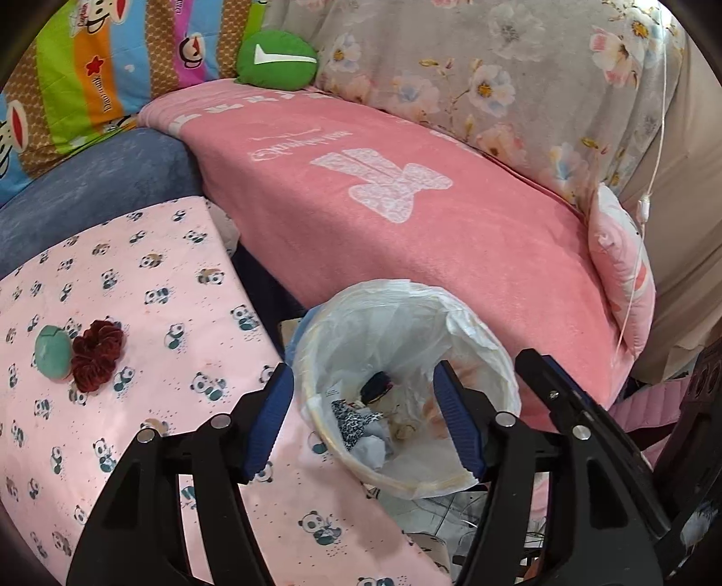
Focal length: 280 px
* **distance camera to point (480, 327):** 337 mm
* **point (391, 333) observed depth:** 410 mm
* **farther one between point (548, 254) and point (376, 332):** point (548, 254)
* **point (231, 203) depth from viewpoint:** 541 mm
* **Distance (point (396, 170), point (548, 254)):** 363 mm
* **nearer the camera, point (297, 335) or point (396, 170):** point (297, 335)
* **direct distance point (376, 332)–point (480, 327):** 150 mm
